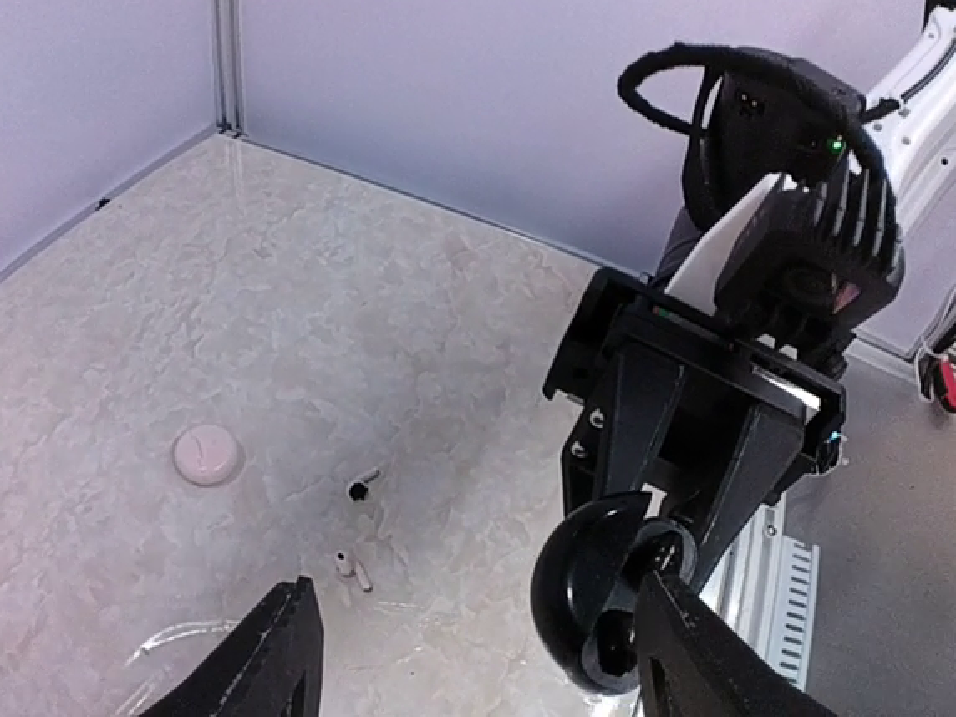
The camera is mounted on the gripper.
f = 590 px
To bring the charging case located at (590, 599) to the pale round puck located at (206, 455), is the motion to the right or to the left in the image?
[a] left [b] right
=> a
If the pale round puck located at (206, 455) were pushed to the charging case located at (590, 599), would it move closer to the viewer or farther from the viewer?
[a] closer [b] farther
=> a
